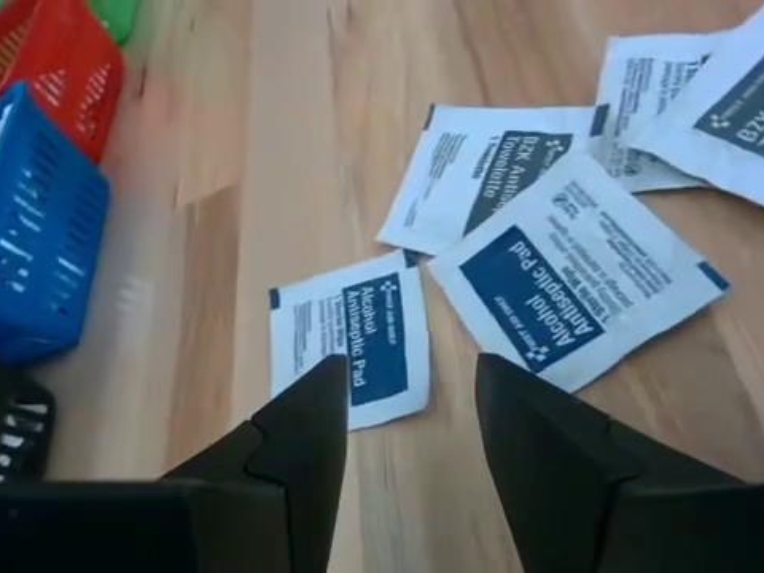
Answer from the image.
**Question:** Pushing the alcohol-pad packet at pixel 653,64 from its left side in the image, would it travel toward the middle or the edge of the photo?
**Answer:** The edge.

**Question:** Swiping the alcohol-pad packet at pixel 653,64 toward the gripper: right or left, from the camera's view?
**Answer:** Left.

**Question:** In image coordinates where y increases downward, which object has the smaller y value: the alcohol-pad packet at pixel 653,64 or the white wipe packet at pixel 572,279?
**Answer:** The alcohol-pad packet.

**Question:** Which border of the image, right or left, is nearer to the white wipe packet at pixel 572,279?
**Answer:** Right.

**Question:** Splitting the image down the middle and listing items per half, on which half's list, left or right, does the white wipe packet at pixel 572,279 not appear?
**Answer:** Left.

